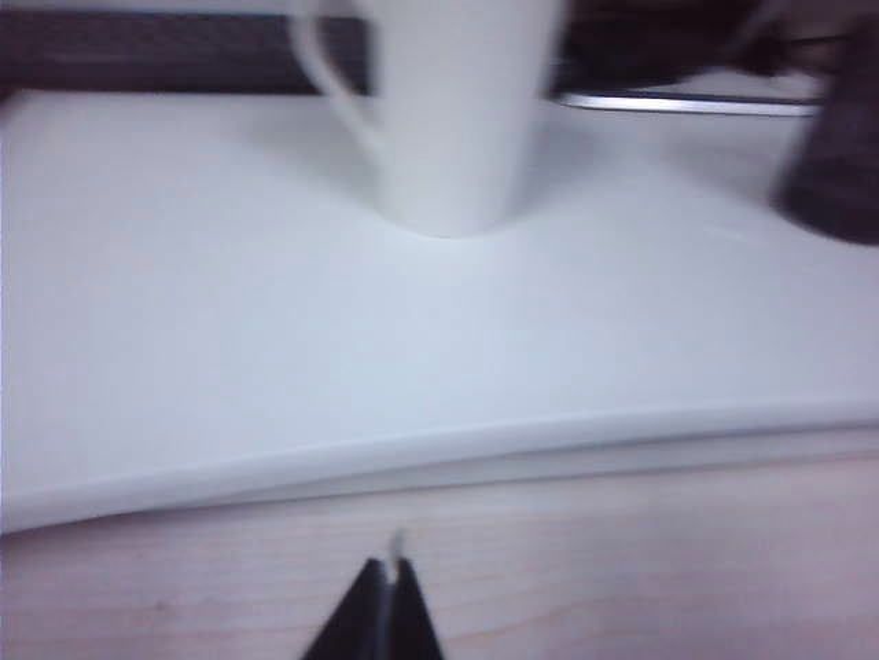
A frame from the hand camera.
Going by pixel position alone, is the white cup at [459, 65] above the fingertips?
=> yes
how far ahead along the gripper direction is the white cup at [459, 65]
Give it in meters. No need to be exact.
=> 0.21 m
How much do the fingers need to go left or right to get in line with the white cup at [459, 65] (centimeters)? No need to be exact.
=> 1 cm right
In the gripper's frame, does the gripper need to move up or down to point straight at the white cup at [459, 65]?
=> up
